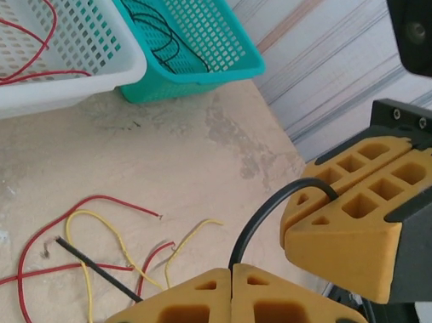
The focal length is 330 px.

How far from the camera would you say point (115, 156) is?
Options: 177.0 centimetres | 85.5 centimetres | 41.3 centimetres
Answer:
41.3 centimetres
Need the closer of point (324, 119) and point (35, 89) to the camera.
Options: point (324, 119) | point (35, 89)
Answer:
point (35, 89)
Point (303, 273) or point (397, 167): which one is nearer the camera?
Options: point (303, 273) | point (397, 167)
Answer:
point (397, 167)
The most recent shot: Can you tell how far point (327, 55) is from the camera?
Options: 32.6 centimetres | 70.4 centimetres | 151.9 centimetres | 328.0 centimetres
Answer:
70.4 centimetres
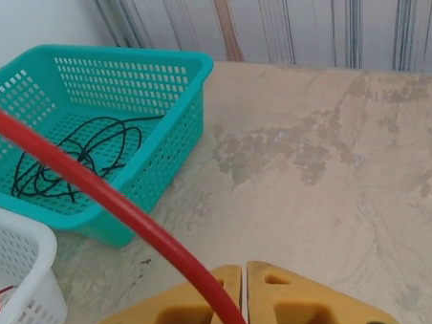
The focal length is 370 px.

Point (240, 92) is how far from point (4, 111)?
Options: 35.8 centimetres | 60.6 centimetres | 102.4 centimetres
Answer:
35.8 centimetres
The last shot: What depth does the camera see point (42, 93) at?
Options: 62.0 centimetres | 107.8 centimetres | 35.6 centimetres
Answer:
62.0 centimetres
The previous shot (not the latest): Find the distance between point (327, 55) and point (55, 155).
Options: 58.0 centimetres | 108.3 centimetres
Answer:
58.0 centimetres
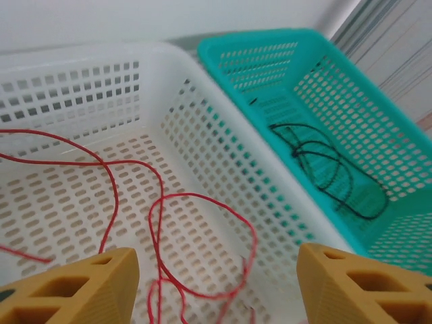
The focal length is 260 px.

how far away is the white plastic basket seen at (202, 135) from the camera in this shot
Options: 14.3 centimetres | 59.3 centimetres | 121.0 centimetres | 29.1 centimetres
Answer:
29.1 centimetres
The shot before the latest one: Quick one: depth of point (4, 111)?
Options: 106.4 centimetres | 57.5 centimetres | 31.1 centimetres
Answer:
57.5 centimetres
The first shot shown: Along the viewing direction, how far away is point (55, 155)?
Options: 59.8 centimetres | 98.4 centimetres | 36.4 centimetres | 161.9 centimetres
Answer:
36.4 centimetres
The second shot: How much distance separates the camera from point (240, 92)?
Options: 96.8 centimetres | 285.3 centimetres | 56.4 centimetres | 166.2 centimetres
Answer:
56.4 centimetres
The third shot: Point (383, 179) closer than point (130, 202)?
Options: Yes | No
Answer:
No
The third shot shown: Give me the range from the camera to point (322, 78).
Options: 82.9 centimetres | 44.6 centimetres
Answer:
44.6 centimetres
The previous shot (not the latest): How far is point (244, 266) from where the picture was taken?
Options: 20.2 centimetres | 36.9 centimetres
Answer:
36.9 centimetres
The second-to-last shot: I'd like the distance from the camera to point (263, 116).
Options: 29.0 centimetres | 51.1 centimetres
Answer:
51.1 centimetres
